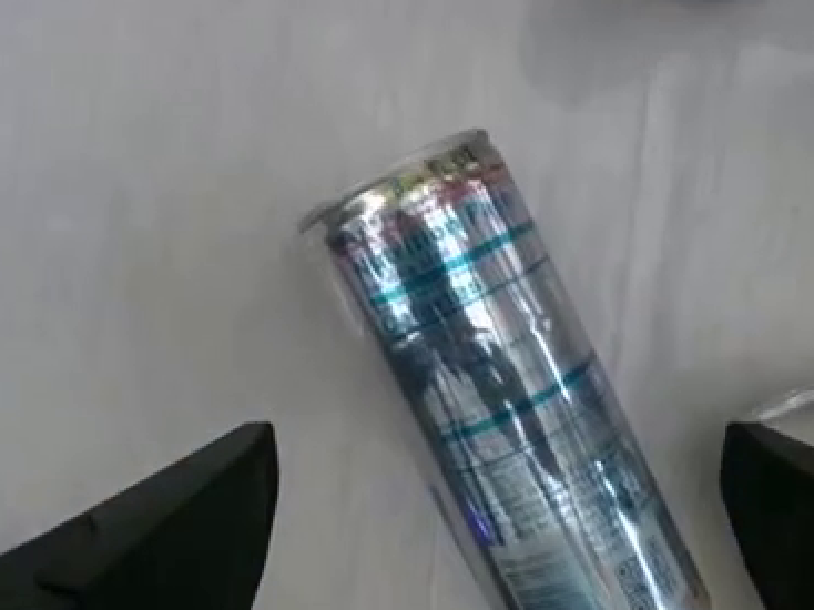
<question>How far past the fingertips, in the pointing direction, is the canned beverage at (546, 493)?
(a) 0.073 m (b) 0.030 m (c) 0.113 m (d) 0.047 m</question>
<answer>(d)</answer>
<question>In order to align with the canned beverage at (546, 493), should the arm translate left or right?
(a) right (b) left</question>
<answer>(a)</answer>
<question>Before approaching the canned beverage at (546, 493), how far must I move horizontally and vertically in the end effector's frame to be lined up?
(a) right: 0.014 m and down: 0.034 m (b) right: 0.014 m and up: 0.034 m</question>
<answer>(a)</answer>
